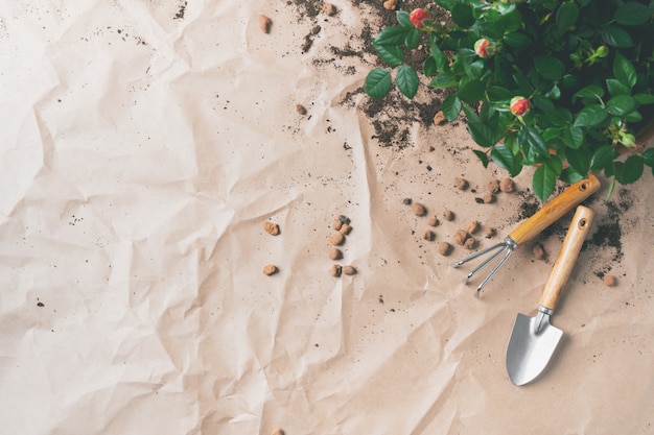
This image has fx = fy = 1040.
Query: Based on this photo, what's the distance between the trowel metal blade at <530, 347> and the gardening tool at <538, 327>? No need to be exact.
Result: Straight line: 1 in.
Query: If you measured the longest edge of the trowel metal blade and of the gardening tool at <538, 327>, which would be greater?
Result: The gardening tool comes out bigger.
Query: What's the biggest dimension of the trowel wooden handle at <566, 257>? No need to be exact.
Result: About 5 in, I think.
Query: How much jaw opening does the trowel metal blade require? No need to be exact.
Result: The trowel metal blade: about 2 in.
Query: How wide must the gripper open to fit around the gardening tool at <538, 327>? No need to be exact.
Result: Close to 2 in.
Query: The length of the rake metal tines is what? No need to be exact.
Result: About 3 in.
